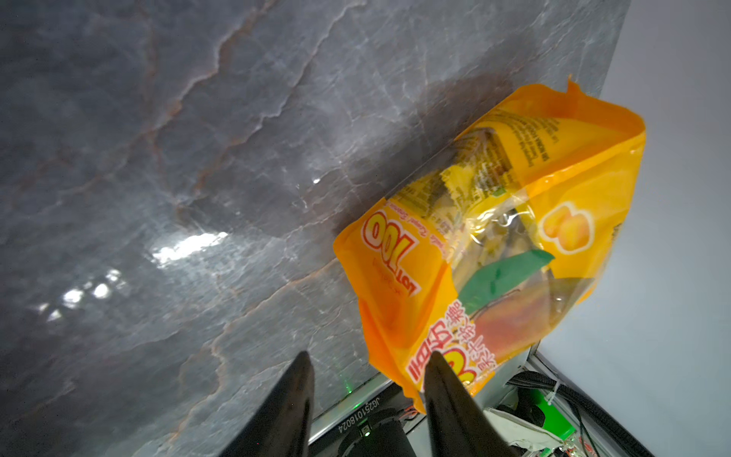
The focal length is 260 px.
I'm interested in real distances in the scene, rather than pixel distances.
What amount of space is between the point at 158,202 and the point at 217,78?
0.148ft

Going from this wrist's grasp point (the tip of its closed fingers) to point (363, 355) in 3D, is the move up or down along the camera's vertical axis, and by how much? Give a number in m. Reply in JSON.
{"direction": "down", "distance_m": 0.047}

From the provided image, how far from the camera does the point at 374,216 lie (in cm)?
12.5

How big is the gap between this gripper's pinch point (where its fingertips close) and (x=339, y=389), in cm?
14.0

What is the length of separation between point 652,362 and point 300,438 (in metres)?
0.400

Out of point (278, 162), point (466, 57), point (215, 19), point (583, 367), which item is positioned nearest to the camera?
point (215, 19)

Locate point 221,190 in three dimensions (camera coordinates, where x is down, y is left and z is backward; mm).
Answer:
(-12, 55, -98)

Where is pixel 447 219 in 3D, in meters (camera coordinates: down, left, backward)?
(-0.002, -0.034, -0.108)

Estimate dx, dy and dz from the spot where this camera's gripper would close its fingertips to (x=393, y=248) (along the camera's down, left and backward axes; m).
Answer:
(-0.041, -0.011, -0.016)

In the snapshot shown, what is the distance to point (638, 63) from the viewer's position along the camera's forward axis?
0.607ft

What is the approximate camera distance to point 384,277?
0.110 metres

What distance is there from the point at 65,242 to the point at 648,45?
1.086ft

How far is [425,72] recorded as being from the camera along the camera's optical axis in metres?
0.117

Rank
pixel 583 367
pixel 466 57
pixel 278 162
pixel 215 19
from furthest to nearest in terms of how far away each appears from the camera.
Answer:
pixel 583 367, pixel 466 57, pixel 278 162, pixel 215 19

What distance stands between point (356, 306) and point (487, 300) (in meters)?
0.083

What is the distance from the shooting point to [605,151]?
0.347ft

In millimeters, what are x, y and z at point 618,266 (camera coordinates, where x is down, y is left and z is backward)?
(42, -262, -265)

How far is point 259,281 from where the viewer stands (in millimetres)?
125

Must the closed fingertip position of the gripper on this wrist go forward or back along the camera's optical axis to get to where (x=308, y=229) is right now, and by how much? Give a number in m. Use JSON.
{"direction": "forward", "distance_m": 0.030}

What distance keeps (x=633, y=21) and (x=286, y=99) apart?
0.247 meters

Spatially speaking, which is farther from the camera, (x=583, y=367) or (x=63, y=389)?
(x=583, y=367)

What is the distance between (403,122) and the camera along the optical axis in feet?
0.403

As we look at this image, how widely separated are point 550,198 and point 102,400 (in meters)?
0.215

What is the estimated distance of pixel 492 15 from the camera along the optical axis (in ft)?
0.395

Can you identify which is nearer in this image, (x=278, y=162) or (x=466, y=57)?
(x=278, y=162)

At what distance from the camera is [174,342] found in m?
0.118
